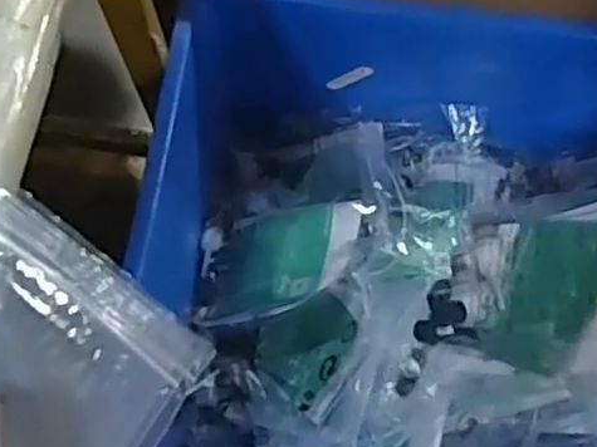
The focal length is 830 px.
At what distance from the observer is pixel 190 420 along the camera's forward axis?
3.356 ft

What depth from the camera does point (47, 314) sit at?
396 mm

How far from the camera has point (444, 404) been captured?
3.061ft

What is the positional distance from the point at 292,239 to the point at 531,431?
0.34 meters

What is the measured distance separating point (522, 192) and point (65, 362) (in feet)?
2.49

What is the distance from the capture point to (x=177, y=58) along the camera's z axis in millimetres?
801

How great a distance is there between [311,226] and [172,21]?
11.67 inches

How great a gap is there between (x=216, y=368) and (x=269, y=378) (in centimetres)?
7.7

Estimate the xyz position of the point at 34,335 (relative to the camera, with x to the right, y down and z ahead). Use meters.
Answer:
(-0.121, 0.051, 0.393)

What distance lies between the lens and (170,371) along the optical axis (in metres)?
0.42

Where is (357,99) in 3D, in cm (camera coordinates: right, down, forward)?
(7.4, -15.4, 102.3)

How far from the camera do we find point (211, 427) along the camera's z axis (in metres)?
0.99

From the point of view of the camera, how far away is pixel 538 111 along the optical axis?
3.270 ft

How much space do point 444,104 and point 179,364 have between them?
2.213 ft

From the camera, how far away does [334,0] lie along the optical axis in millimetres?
872

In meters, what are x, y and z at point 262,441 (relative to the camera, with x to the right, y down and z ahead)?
(-0.040, 0.244, 0.953)

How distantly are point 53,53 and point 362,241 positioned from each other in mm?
519

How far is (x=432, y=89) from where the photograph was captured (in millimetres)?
1012
